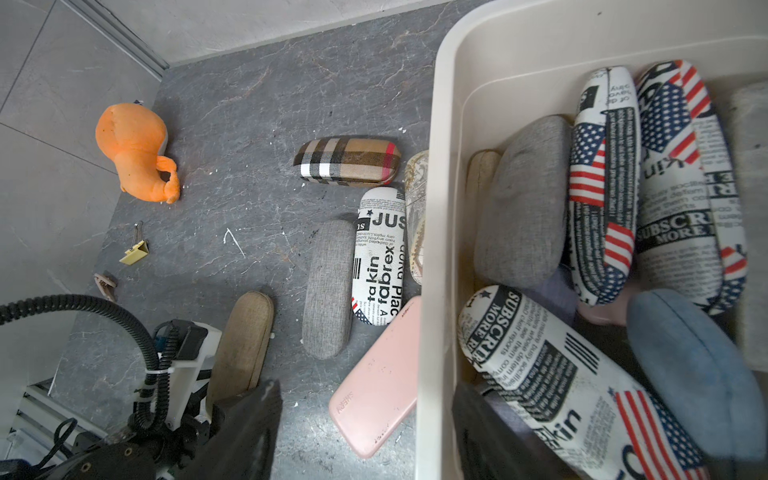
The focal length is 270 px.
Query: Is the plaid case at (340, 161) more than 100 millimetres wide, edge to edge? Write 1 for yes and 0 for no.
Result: 0
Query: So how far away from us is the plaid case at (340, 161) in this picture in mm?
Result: I'd say 366 millimetres.
